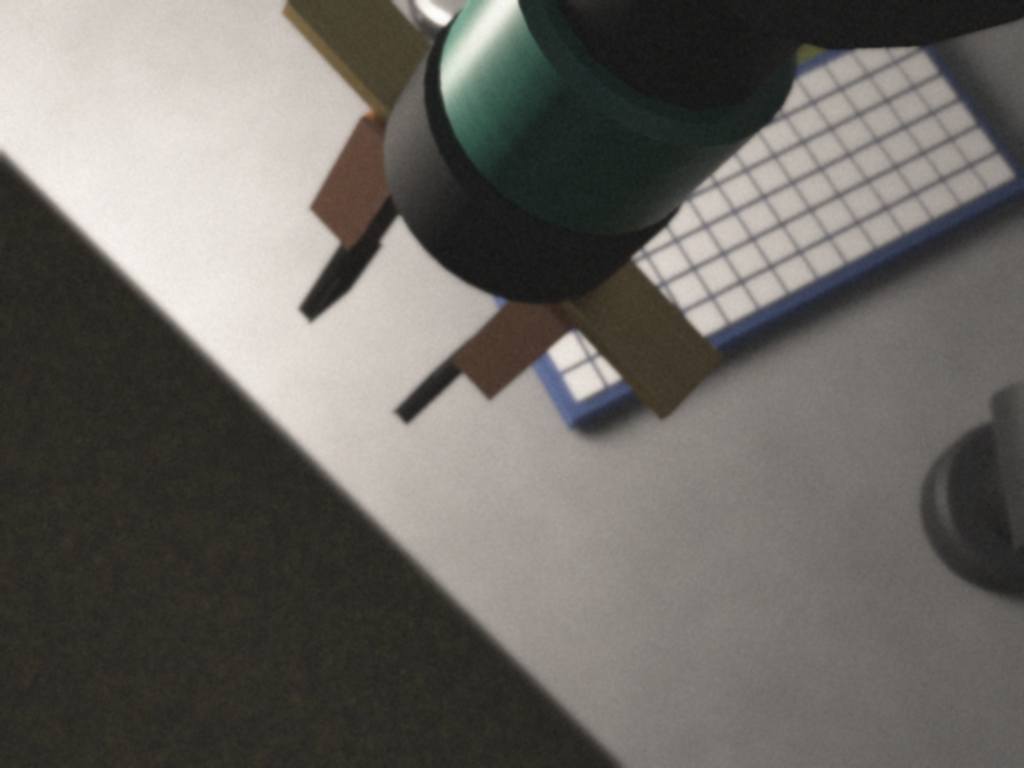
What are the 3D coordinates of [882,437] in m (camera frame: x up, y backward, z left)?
(-0.029, -0.717, -0.200)

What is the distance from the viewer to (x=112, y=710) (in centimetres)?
154.0

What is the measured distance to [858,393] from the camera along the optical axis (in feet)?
2.378

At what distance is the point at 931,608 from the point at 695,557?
124 millimetres

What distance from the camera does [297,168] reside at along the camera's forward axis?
765mm

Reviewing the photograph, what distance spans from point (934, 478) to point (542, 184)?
1.561 ft

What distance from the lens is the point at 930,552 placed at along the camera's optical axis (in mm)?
697

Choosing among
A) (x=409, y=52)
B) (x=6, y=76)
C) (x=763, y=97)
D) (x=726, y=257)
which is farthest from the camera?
(x=6, y=76)

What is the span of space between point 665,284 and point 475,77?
1.555ft

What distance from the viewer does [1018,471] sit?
59.9 cm

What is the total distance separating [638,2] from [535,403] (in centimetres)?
50.1

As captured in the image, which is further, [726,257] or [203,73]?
[203,73]

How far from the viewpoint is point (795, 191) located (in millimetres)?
743

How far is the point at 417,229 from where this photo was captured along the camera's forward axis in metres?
0.299

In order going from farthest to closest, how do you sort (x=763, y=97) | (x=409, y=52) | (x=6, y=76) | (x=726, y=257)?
1. (x=6, y=76)
2. (x=726, y=257)
3. (x=409, y=52)
4. (x=763, y=97)

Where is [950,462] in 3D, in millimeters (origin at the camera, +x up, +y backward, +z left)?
(-40, -677, -224)

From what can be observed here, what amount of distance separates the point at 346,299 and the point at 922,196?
1.073 ft

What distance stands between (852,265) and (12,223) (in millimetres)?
1320

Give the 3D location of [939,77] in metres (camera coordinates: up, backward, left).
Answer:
(0.177, -0.767, -0.247)

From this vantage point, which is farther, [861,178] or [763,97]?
[861,178]

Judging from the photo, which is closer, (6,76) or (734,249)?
(734,249)

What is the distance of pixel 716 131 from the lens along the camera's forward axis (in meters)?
0.248

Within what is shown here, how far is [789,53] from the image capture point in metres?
0.237
